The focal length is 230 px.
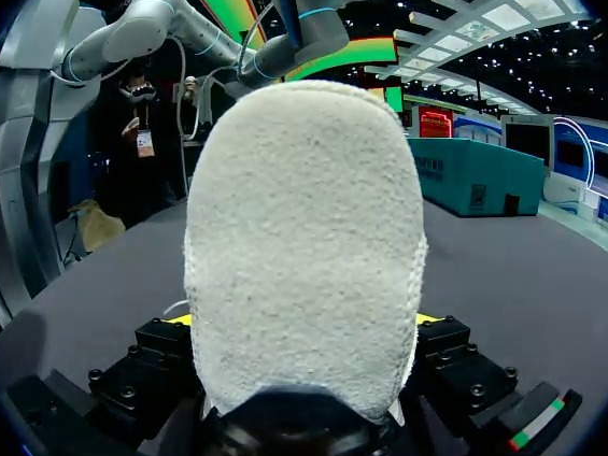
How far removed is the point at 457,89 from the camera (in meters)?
5.445

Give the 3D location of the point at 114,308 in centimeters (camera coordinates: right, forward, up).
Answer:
(-16.9, 14.2, -7.2)

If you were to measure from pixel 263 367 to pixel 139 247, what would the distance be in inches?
12.21

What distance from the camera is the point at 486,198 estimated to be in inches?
12.82

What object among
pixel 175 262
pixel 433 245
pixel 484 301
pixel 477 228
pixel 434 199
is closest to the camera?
pixel 484 301

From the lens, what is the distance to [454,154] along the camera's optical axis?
1.120 feet

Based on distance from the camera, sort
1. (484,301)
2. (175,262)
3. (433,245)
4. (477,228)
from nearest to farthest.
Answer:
(484,301), (175,262), (433,245), (477,228)

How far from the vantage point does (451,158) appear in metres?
0.354

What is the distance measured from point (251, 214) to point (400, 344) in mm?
49

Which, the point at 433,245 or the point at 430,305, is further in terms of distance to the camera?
the point at 433,245

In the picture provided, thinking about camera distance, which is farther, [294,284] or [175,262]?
[175,262]

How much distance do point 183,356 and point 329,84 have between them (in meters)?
0.097

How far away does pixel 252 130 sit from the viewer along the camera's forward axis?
0.172 ft

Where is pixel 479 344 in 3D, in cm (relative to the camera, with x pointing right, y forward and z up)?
(11.6, 10.3, -7.8)

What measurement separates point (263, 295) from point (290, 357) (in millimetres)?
17

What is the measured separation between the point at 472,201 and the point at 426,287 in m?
0.271

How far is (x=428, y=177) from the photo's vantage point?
452 mm

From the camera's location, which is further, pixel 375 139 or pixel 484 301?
pixel 484 301

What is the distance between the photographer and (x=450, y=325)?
0.231 feet

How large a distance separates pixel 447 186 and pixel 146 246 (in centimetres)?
52.7

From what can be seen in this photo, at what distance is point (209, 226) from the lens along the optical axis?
5.4cm

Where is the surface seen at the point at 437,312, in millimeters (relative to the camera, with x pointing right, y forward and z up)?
(101, 143, -64)

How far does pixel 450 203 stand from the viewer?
1.235 ft
